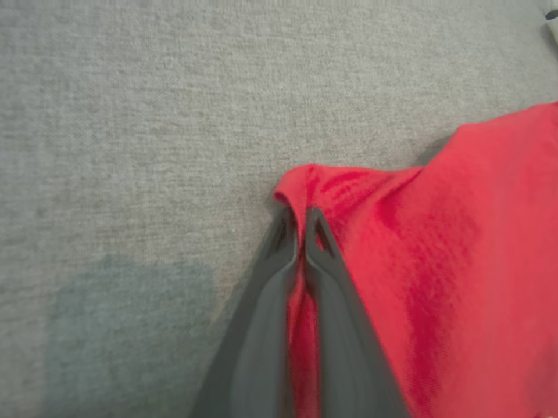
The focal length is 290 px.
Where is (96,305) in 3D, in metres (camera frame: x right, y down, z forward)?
(-0.045, 0.024, 0.072)

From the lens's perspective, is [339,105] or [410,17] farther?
[410,17]

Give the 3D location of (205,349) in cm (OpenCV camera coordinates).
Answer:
(-2.0, 3.8, 7.7)

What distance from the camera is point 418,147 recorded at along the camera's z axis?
4.61 inches

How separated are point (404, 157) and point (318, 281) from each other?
6.9cm

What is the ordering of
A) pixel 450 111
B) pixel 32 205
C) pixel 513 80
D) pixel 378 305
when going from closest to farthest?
pixel 32 205
pixel 378 305
pixel 450 111
pixel 513 80

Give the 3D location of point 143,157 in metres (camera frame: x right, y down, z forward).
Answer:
(-0.039, -0.015, 0.083)

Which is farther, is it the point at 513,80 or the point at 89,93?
the point at 513,80

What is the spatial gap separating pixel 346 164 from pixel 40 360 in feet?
0.337

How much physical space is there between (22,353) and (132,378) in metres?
0.025

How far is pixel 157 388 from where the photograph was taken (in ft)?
0.238

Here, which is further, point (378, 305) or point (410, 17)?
point (410, 17)

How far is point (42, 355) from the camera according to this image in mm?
67

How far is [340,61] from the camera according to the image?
0.115 meters

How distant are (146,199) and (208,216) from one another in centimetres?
1.7

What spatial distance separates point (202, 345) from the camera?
77 mm

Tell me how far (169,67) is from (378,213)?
8.7 centimetres

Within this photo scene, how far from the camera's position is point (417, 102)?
123 mm

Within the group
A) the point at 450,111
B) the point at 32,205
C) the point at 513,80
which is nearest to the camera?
the point at 32,205

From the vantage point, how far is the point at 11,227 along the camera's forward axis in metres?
0.070

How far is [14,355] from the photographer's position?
2.56 inches

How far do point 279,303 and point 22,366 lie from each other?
61 mm

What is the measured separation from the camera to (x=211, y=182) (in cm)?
8.7
